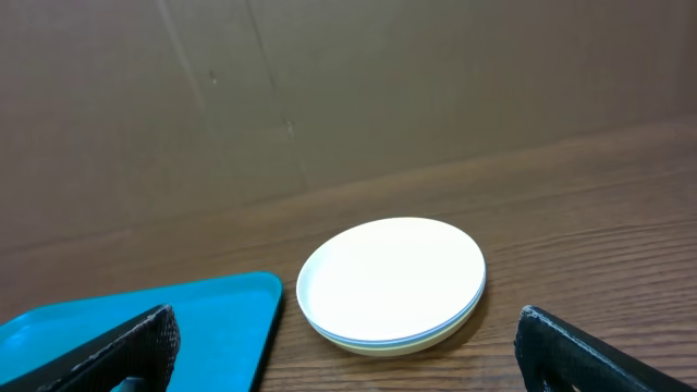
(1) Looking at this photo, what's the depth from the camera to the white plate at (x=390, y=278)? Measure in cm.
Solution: 36.9
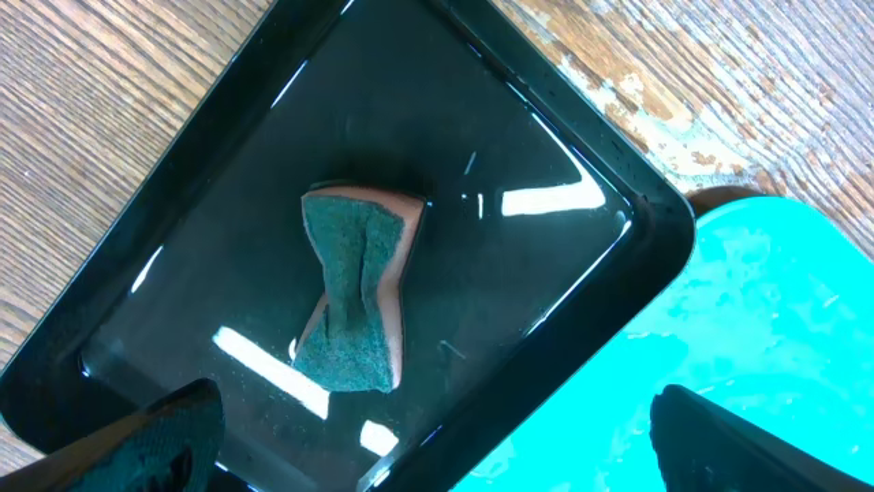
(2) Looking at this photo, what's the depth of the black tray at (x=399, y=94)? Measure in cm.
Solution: 20.3
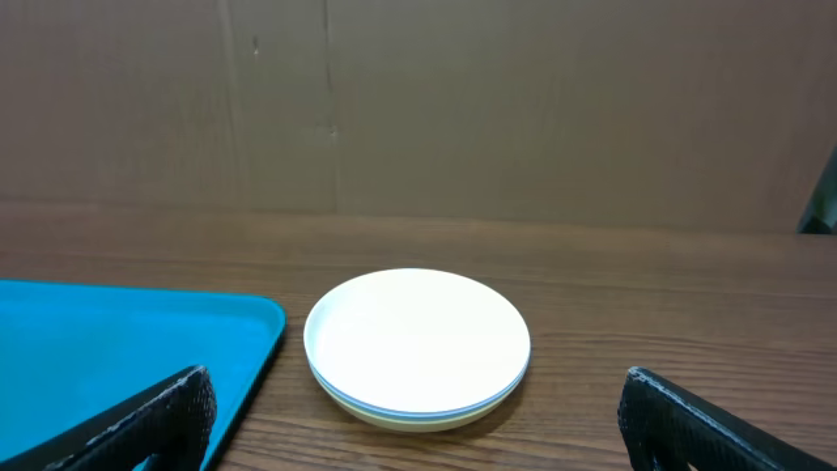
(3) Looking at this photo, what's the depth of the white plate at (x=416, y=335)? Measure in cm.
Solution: 37.8
